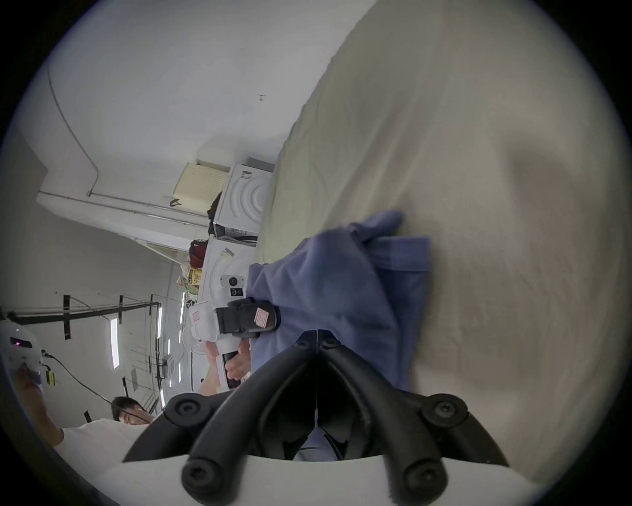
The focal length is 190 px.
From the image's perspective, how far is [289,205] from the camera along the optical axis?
47.5 centimetres

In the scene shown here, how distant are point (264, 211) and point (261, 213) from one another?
0.251m

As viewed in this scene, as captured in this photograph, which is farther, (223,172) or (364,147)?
(223,172)

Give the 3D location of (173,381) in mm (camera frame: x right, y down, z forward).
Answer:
(-5027, 4515, 4248)

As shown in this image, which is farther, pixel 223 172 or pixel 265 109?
pixel 223 172

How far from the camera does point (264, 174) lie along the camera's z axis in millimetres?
1398

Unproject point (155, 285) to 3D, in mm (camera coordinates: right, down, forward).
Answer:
(-5373, 1081, 4688)

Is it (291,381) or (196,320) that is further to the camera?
(196,320)

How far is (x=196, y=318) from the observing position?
24.6 centimetres

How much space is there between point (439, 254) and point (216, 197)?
1.639m

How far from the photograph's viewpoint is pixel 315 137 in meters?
0.376

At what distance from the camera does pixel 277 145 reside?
4.185ft

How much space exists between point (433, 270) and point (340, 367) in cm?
7.5

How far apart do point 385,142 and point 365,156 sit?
0.033 metres

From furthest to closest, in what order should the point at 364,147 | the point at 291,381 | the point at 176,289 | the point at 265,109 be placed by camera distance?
1. the point at 176,289
2. the point at 265,109
3. the point at 364,147
4. the point at 291,381

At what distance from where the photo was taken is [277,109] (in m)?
0.938

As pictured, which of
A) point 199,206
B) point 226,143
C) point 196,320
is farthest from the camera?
point 199,206

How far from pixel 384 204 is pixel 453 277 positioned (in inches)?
3.23

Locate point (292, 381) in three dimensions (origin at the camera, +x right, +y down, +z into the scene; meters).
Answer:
(-0.010, 0.052, 0.064)

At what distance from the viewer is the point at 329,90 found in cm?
36.9

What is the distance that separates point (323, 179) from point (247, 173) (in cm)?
130.6

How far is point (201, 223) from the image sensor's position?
1894 millimetres

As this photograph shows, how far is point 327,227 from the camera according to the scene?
23.8 cm
